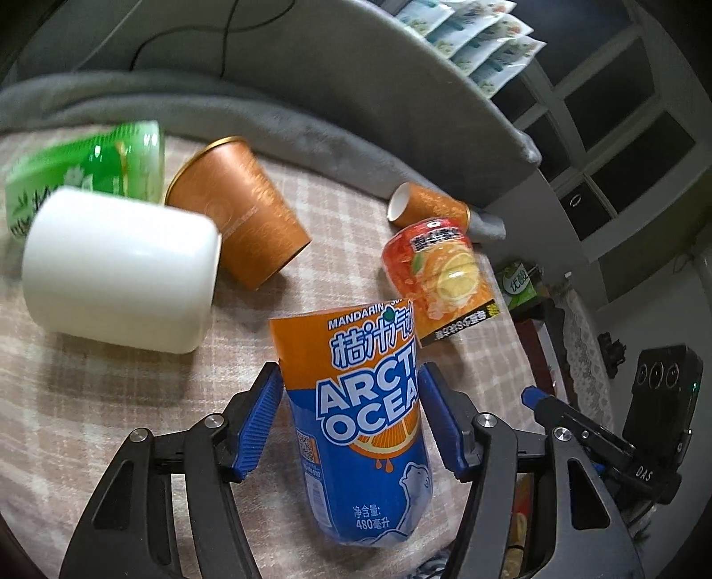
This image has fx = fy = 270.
Question: What's the depth of the spot at (x=311, y=299) in this frame in cm?
Answer: 20.5 cm.

Question: Estimate how far from the lens the spot at (x=447, y=473) is. (in cm)
Answer: 19.0 cm.

Question: Need depth of the spot at (x=269, y=274) from the camera. (in cm)
Answer: 14.8 cm.

Question: which of the spot at (x=321, y=448) and the spot at (x=402, y=105) does the camera see from farther away
Answer: The spot at (x=402, y=105).

Question: Tell me the distance from the viewpoint to the spot at (x=181, y=361). (in cm)
Answer: 13.2 cm.

